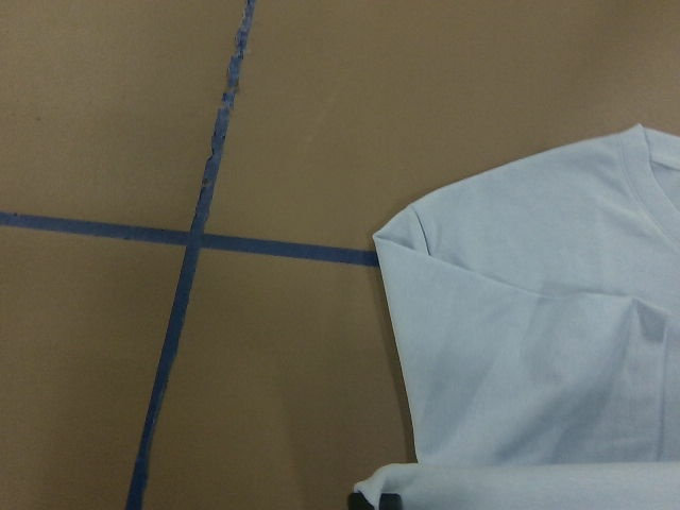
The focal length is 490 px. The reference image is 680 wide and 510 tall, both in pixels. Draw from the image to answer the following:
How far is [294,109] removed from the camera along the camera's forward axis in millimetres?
358

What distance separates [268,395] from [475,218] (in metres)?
0.171

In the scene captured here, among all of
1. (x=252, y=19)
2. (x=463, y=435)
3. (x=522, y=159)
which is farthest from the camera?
(x=252, y=19)

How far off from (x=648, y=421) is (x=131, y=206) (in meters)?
0.351

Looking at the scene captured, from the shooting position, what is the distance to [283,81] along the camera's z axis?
14.40 inches

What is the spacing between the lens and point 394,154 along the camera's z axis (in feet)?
1.119

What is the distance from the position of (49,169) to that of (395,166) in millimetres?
251

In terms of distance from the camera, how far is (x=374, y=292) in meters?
0.313

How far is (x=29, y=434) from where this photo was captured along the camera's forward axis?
0.999 ft

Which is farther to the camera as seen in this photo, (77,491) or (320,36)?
(320,36)

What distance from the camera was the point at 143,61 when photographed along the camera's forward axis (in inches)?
15.02

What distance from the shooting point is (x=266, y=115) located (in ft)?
1.176

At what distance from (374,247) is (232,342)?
0.109 m

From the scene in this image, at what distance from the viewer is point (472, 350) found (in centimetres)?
29.1

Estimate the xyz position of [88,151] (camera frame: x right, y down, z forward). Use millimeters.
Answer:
(-184, -78, 361)

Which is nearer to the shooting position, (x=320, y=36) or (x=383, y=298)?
(x=383, y=298)

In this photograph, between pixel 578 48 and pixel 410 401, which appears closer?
pixel 410 401

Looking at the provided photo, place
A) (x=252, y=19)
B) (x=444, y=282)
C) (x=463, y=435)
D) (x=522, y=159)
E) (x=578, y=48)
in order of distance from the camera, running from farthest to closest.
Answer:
(x=252, y=19)
(x=578, y=48)
(x=522, y=159)
(x=444, y=282)
(x=463, y=435)

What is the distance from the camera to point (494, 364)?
11.35 inches

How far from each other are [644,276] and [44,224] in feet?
1.304

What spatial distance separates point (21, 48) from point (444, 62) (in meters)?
0.336

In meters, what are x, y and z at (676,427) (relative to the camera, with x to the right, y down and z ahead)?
(0.187, 0.095, 0.274)

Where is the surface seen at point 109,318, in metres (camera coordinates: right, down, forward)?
(-0.150, 0.039, 0.323)
